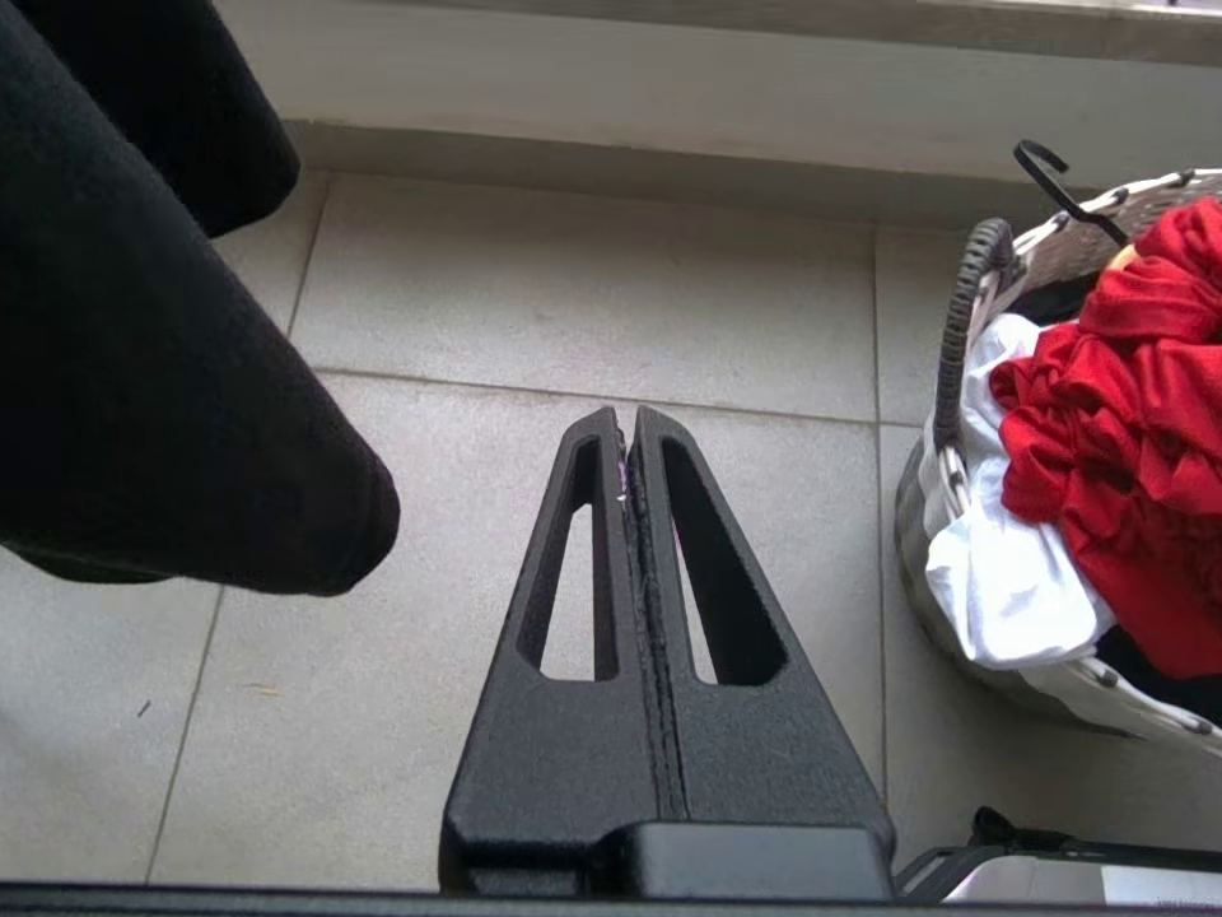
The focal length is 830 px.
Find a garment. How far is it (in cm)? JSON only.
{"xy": [1175, 399], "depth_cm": 38.9}
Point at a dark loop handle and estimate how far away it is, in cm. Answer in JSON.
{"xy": [988, 252], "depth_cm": 44.8}
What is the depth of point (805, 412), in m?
0.861
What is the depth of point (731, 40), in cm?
73.5
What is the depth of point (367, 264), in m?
0.926
